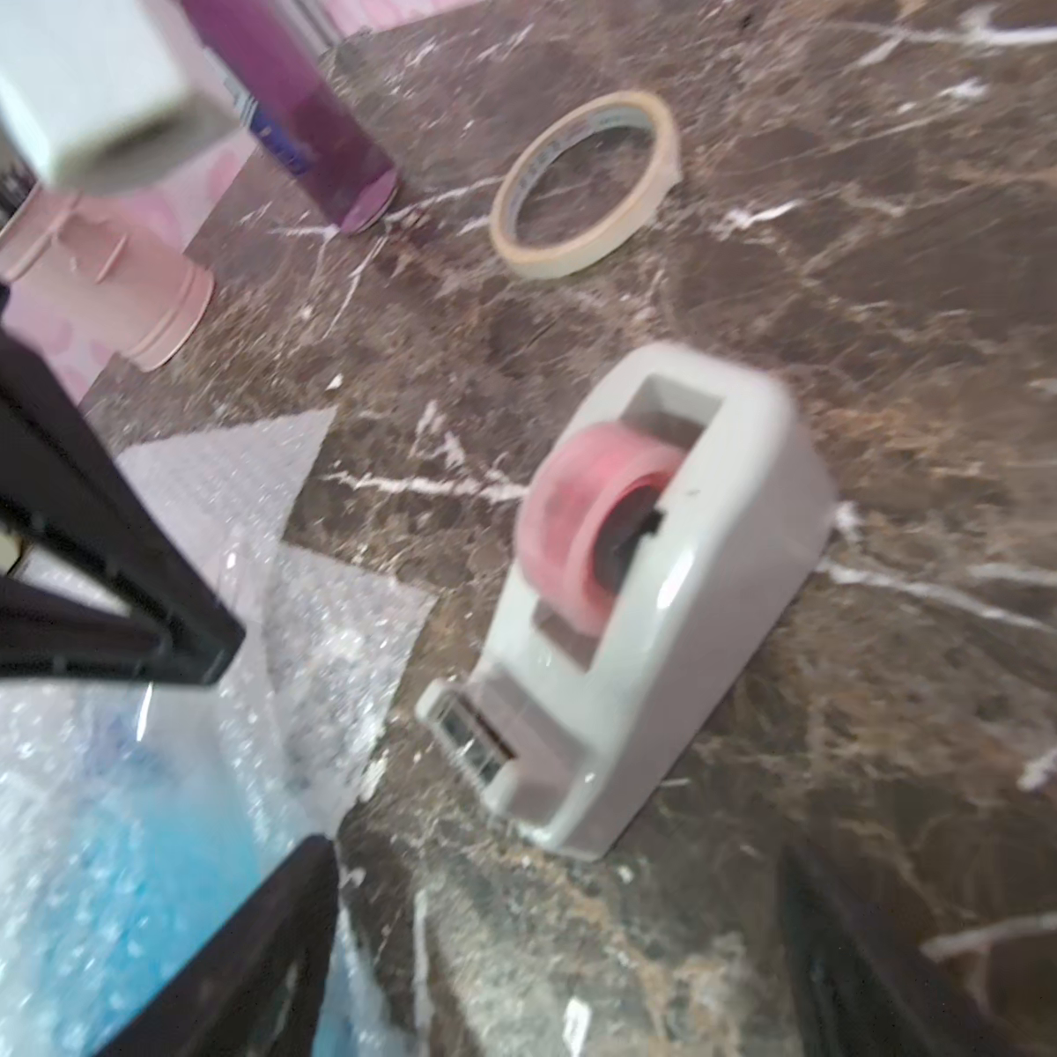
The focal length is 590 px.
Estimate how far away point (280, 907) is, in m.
0.08
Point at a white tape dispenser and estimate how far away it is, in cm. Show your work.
Pixel: (676, 512)
Edge pixels: (481, 798), (771, 378)
Apparent span = sqrt((771 - 481)^2 + (798 - 378)^2) = 510 px
Physical span: about 10.8 cm
Distance from the camera = focal length * physical span / apparent span = 590 * 10.8 / 510 = 12.5 cm
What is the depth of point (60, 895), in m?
0.16
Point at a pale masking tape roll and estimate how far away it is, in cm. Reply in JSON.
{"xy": [624, 107], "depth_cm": 27.1}
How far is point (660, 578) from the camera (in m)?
0.13
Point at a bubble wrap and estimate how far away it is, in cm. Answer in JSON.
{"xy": [101, 809], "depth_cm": 18.1}
